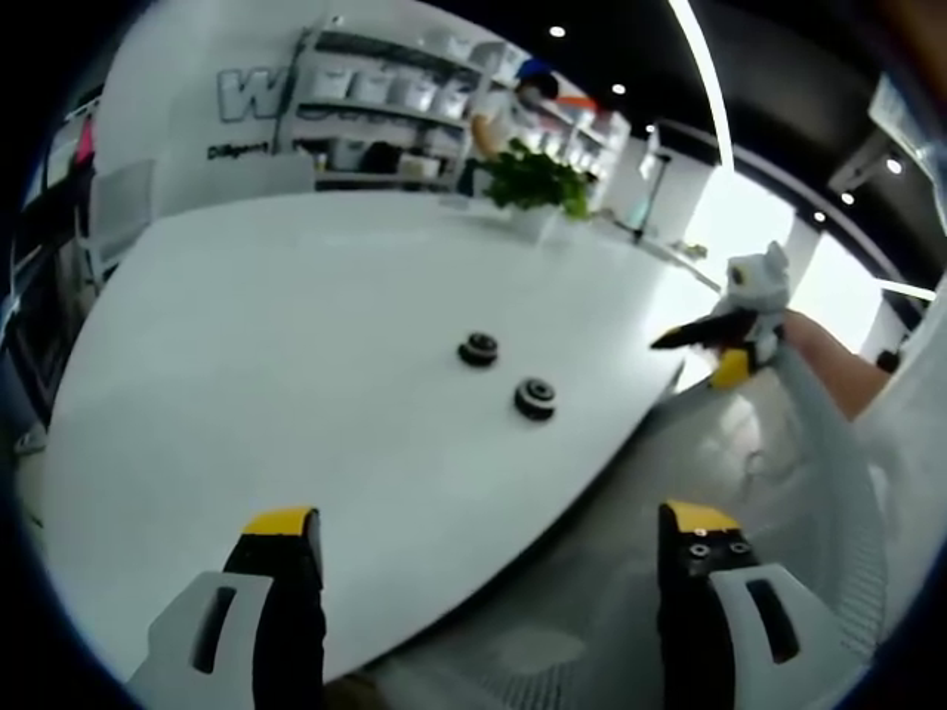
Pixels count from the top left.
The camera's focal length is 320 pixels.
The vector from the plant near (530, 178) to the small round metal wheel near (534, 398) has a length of 0.761 meters.
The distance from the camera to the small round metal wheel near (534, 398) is 0.292 meters.
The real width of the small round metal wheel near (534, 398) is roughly 0.038 meters.
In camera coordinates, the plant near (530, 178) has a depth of 0.791 meters.
